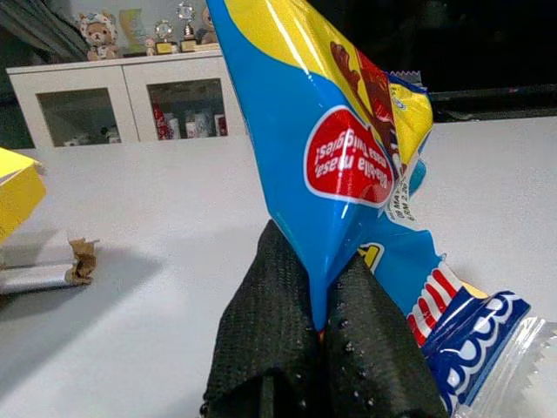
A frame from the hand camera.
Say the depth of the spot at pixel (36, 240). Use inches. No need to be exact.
11 in
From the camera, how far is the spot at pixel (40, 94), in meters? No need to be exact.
1.14 m
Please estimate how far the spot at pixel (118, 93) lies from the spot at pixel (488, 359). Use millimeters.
1230 mm
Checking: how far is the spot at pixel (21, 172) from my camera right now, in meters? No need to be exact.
0.21 m
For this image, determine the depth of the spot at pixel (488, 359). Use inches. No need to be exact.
5 in
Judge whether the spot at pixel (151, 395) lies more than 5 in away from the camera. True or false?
True
